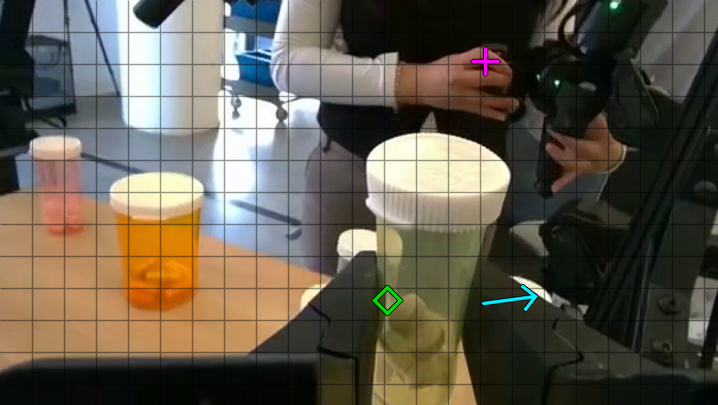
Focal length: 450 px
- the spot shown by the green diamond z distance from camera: 93 mm
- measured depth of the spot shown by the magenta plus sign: 463 mm
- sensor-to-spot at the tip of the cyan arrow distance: 78 mm
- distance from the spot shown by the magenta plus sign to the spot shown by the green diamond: 426 mm
